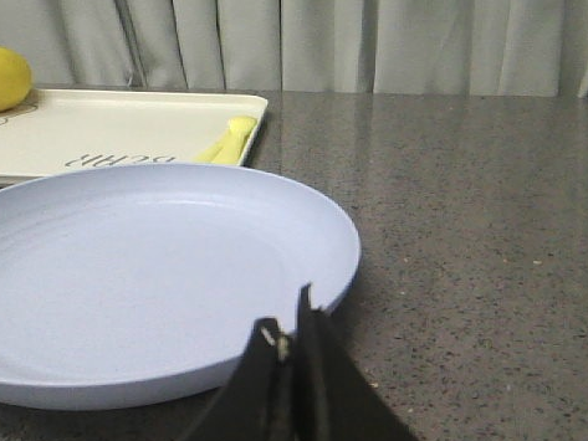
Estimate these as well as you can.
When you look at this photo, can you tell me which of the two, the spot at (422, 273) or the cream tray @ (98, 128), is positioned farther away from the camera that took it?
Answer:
the cream tray @ (98, 128)
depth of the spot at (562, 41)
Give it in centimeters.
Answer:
70.1 centimeters
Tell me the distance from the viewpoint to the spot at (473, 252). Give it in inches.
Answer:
14.4 inches
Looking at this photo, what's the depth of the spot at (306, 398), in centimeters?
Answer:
8.7 centimeters
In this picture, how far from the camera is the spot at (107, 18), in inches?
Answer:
28.5 inches
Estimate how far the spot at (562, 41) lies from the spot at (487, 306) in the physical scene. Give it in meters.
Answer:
0.505 meters
